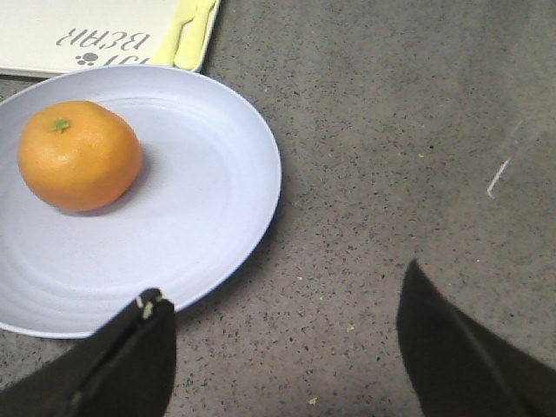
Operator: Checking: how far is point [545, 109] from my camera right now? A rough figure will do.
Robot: Roughly 38 cm
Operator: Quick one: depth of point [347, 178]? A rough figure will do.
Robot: Roughly 33 cm
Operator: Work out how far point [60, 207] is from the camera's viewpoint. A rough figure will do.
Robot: Roughly 28 cm
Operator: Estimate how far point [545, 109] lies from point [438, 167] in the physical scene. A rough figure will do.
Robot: Roughly 13 cm
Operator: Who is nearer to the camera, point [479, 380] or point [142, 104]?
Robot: Point [479, 380]
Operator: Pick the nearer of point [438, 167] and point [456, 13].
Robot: Point [438, 167]
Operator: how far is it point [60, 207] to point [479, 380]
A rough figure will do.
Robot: Roughly 27 cm
